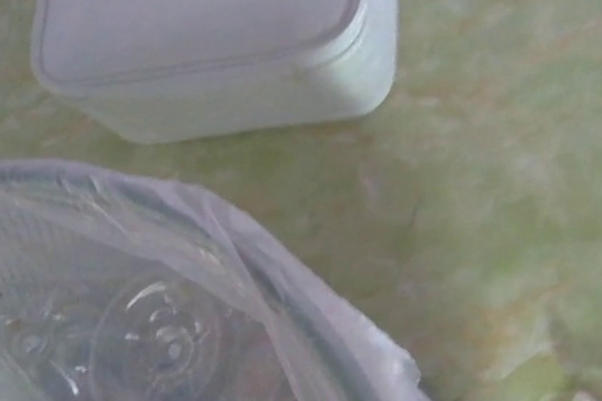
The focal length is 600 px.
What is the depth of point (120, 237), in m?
0.166
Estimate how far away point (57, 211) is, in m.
0.169
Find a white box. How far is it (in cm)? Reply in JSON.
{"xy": [210, 6], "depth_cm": 40.0}
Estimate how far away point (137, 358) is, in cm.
18.9
